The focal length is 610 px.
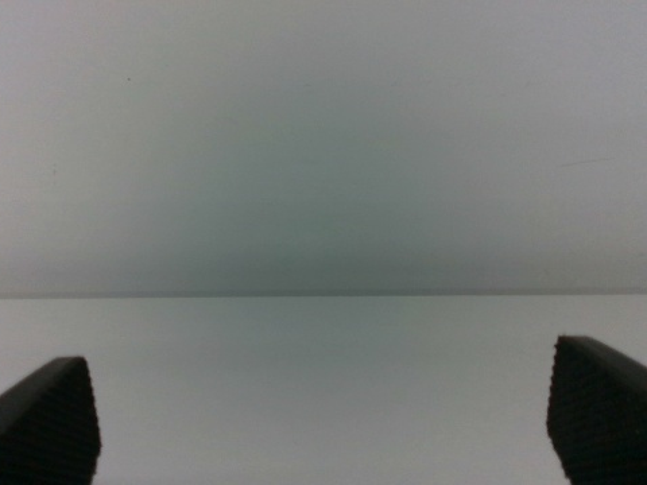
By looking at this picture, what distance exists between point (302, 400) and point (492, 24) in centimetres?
39.8

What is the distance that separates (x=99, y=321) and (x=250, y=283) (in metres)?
0.186

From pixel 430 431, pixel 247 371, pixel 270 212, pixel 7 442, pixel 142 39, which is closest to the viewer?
pixel 7 442

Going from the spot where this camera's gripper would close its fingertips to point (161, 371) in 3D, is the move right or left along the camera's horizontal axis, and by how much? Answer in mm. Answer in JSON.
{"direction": "left", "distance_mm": 129}

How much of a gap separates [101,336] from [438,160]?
1.232 feet

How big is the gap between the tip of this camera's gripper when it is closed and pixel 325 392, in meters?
0.346

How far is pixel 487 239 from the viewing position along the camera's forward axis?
26.90 inches

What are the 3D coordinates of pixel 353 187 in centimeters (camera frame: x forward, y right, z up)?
(65.0, 3.2, 5.8)

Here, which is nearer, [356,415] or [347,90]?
[356,415]

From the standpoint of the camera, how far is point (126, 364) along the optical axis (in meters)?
0.480

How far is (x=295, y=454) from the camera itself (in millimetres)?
389

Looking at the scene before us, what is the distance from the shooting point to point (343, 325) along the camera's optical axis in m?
0.553

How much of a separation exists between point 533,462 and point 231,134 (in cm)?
40.4

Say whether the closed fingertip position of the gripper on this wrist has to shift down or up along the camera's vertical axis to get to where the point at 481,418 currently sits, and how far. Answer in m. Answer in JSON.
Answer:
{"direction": "down", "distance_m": 0.091}

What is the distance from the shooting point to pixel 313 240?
66.8 centimetres

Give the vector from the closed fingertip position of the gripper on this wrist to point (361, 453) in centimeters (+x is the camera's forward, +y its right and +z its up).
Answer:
(27.4, 2.3, -10.3)

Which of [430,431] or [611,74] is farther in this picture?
[611,74]

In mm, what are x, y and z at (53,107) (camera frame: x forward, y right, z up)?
(591, -266, 134)

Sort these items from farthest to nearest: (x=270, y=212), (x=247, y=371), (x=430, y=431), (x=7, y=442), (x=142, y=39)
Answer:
(x=270, y=212)
(x=142, y=39)
(x=247, y=371)
(x=430, y=431)
(x=7, y=442)

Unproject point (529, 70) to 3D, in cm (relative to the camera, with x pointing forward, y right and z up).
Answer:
(61.5, 20.2, 16.9)

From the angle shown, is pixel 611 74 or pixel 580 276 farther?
pixel 580 276

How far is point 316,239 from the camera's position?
66.7 cm

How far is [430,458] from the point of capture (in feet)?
1.288

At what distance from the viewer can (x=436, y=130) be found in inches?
24.89

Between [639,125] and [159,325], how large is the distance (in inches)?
20.46

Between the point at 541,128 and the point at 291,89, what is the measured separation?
25.8 cm

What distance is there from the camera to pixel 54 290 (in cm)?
66.3
